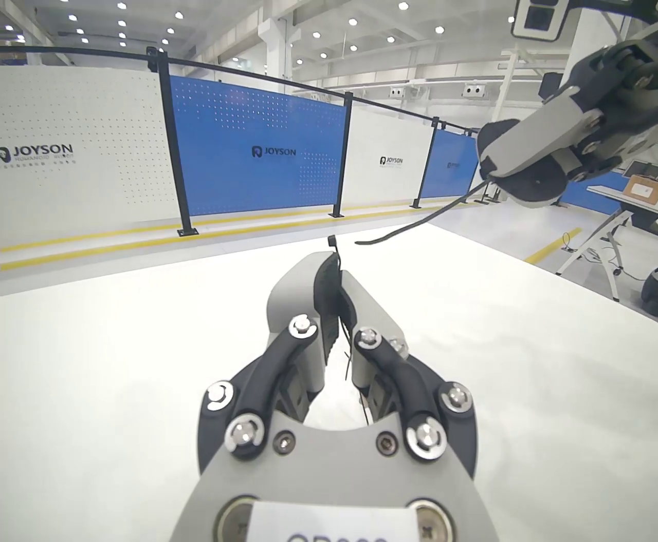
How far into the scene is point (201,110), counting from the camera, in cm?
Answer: approximately 164.4 cm
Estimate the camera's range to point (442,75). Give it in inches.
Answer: approximately 179.5 in
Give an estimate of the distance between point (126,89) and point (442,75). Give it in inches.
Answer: approximately 210.5 in
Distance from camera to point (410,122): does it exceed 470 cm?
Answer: no
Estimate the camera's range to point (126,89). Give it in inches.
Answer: approximately 54.0 in
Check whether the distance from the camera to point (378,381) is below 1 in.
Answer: no
